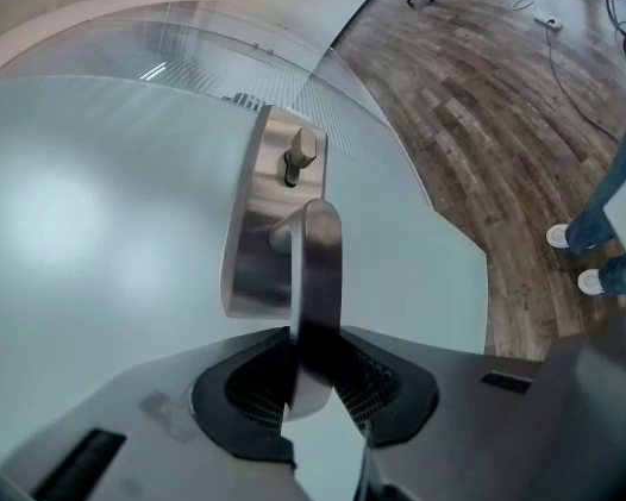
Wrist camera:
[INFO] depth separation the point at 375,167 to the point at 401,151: 0.37 metres.
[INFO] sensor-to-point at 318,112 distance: 0.71 metres.
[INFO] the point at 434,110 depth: 0.96 metres.
